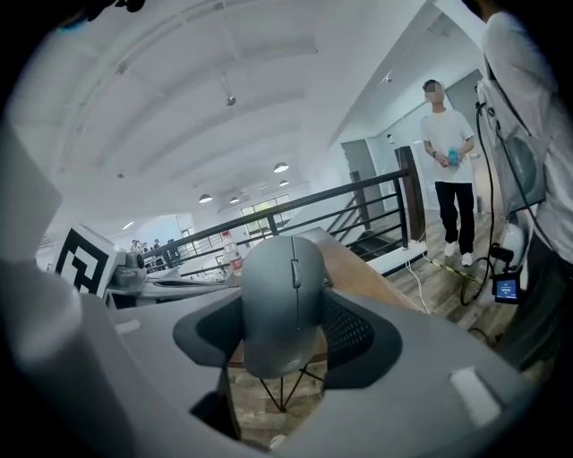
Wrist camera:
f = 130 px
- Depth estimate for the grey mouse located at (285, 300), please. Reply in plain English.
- From the viewpoint of this photo, the grey mouse located at (285, 300) is 2.9 in away.
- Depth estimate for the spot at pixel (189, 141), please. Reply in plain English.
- From the viewpoint of this photo, the spot at pixel (189, 141) is 118.2 in away.
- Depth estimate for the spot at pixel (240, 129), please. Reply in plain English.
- From the viewpoint of this photo, the spot at pixel (240, 129) is 135.5 in away.
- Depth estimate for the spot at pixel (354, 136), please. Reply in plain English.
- From the viewpoint of this photo, the spot at pixel (354, 136) is 134.3 in away.
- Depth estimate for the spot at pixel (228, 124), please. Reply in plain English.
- From the viewpoint of this photo, the spot at pixel (228, 124) is 122.5 in away.
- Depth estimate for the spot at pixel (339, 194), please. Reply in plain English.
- From the viewpoint of this photo, the spot at pixel (339, 194) is 48.1 in away.
